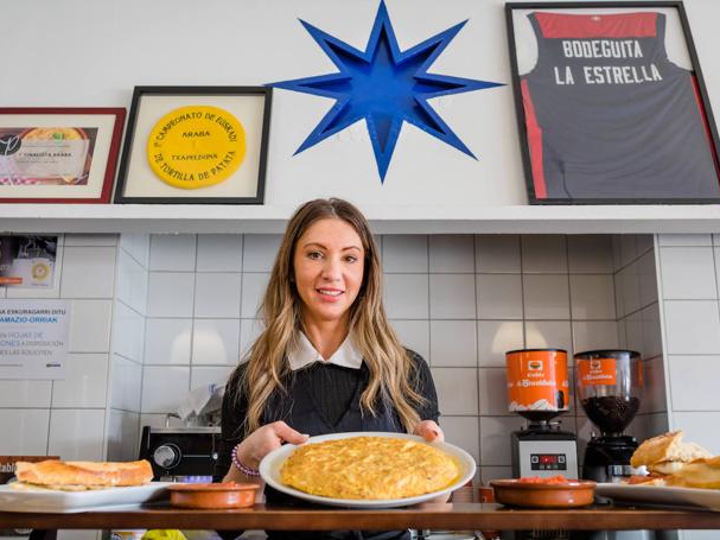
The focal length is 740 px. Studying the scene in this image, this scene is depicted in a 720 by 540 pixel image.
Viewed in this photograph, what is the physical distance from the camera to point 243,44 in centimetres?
274

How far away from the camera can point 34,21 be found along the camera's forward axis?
2.78 meters

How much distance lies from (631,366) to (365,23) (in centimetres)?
158

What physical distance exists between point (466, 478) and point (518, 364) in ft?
6.15

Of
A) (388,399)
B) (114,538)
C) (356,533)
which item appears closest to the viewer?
(356,533)

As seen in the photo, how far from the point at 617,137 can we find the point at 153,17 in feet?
5.77

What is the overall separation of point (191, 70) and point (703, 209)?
1856 mm

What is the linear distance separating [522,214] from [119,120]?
1459 mm

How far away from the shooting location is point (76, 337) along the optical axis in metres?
2.64

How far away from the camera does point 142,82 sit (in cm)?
269

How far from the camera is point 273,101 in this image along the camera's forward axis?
2.65 metres

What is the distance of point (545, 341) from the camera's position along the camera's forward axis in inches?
121

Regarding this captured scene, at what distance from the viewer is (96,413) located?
257cm

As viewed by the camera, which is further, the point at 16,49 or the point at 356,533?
the point at 16,49

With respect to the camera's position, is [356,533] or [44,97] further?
[44,97]

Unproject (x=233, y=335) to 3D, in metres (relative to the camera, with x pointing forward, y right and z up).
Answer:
(3.06, -0.53, -0.27)

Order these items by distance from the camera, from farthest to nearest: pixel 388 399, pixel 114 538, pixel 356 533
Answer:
pixel 114 538, pixel 388 399, pixel 356 533

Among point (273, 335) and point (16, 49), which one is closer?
point (273, 335)

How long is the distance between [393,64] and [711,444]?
172cm

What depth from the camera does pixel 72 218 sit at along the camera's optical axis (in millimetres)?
2481

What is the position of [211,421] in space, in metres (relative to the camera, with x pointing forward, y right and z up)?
(2.75, -0.55, -0.57)

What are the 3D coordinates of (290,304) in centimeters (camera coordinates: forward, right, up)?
(162, -15, -8)

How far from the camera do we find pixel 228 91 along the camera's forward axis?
105 inches
